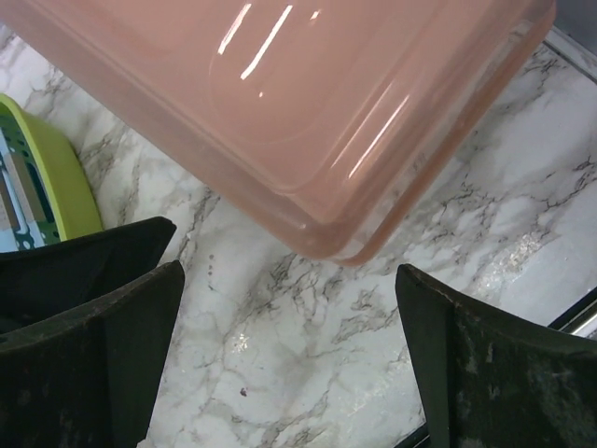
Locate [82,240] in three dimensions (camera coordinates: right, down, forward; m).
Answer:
(-0.109, 0.007, 0.180)

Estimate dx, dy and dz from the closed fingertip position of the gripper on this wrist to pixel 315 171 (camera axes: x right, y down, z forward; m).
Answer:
(0.012, -0.045, 0.020)

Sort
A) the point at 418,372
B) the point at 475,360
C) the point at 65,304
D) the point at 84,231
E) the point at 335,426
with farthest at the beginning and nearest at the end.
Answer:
the point at 84,231, the point at 335,426, the point at 65,304, the point at 418,372, the point at 475,360

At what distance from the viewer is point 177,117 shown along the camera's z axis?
0.19 meters

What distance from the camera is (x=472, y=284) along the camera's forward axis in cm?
33.9

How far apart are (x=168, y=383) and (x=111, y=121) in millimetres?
327

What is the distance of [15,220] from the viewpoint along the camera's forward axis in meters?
0.37

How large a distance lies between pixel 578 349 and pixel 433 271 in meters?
0.30

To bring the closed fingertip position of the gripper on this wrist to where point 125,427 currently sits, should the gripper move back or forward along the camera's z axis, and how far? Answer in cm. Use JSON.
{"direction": "back", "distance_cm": 4.6}

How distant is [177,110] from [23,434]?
160mm

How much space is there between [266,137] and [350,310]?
0.24 m

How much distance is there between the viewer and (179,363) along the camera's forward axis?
0.43 metres

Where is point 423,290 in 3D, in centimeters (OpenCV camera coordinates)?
(3.9, 2.0, 11.5)

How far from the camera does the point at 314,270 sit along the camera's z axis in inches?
14.99

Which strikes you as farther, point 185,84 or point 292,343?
point 292,343

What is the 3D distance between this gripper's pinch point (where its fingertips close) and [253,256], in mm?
256

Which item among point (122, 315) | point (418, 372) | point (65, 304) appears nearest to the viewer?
point (122, 315)

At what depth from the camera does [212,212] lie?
0.41 metres

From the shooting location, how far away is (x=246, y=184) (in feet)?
0.61

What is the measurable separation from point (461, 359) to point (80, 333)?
91 millimetres

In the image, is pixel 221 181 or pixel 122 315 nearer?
pixel 122 315

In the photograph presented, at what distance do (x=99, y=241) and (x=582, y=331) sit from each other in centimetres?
37.8

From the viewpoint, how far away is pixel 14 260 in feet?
0.53

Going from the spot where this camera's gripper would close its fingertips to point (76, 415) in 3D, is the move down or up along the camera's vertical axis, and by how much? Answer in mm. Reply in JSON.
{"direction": "down", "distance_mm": 23}

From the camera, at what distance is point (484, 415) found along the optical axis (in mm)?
77

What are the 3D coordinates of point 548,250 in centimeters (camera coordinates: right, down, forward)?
(21.9, 2.1, 32.1)

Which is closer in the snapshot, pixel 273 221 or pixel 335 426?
pixel 273 221
